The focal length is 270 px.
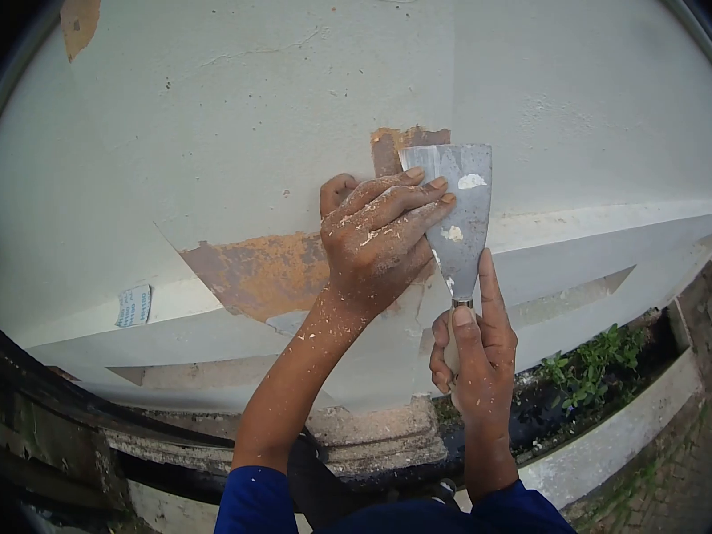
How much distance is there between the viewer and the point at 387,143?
185mm

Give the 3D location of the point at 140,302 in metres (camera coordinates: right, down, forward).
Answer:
(-0.360, 0.053, 0.347)

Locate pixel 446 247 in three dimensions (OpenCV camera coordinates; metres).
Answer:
(0.068, -0.015, 0.199)

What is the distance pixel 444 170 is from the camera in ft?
0.62

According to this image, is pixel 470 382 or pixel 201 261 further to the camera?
pixel 201 261

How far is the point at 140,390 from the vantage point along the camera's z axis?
115.1 centimetres

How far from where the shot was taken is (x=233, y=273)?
0.904 ft

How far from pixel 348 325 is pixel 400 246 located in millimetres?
91

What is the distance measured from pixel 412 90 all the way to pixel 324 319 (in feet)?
0.64

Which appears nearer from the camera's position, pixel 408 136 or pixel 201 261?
pixel 408 136

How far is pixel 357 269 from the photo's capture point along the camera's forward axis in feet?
0.58

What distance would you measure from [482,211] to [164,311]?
42.1 centimetres

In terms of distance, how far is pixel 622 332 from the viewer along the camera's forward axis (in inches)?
58.67

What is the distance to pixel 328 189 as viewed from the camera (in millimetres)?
193

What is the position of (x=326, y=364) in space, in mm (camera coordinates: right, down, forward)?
(-28, 89, 239)

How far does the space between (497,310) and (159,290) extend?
1.465ft

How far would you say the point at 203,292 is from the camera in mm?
333

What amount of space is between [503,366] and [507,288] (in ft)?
0.85

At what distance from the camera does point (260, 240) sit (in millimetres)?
246

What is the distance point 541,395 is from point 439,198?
211.7 centimetres
